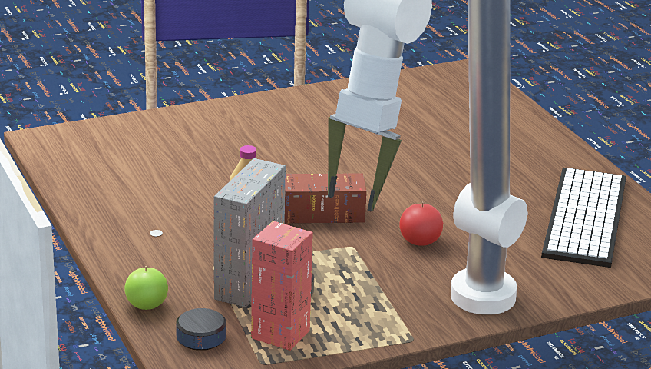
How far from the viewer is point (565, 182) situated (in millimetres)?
3320

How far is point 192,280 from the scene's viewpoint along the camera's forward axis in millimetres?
2977

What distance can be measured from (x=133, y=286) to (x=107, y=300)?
3.29 inches

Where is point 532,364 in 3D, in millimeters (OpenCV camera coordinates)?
(513, 447, 4090)

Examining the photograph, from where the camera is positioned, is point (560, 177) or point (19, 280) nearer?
point (19, 280)

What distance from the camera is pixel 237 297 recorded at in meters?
2.90

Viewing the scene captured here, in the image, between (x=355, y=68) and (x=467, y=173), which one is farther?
(x=467, y=173)

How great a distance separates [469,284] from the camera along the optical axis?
2.92 m

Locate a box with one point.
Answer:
(281, 284)

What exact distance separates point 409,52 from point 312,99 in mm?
2148

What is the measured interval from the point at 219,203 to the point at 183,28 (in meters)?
1.38

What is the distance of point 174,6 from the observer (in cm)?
409.6

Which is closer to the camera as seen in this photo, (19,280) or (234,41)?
(19,280)

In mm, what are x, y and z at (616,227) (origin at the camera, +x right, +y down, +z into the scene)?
(561, 82, 3171)

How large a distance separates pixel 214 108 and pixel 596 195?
2.864ft

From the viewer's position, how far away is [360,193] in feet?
10.34

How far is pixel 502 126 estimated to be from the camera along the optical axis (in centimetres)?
273.7

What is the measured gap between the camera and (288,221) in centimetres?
317.0
